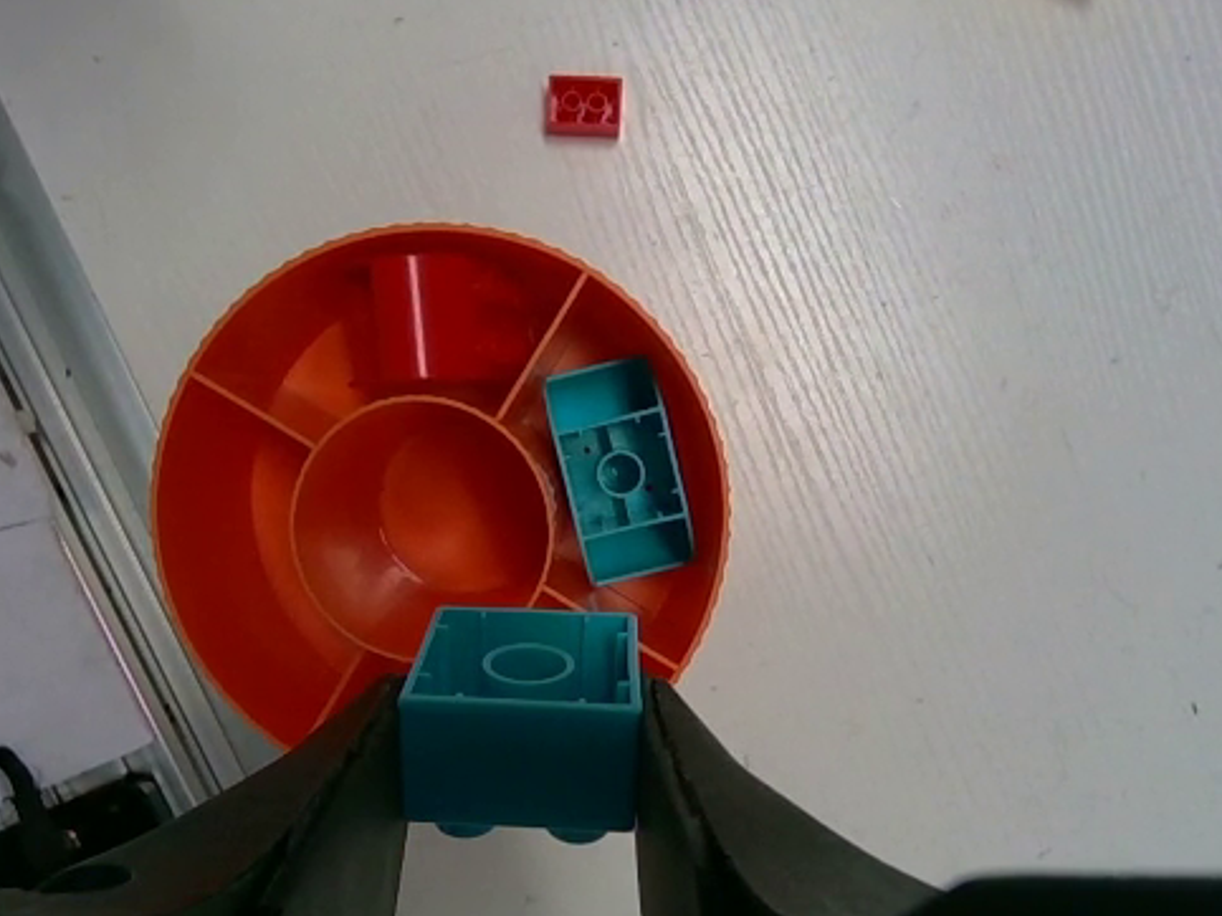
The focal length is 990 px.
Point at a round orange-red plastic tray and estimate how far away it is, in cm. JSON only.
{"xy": [304, 573], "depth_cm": 23.1}
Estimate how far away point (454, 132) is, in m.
0.329
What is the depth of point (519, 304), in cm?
26.5
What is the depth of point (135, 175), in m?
0.333
